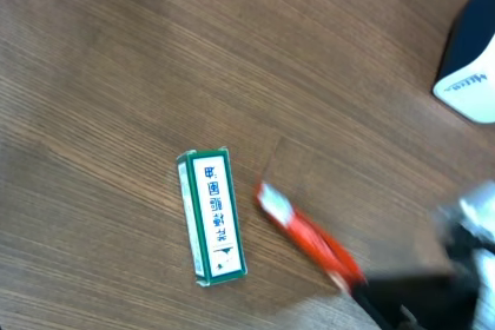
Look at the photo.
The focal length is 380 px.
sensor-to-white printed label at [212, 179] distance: 27.2 cm
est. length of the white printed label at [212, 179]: 8.4 cm
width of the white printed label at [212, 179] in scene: 2.4 cm
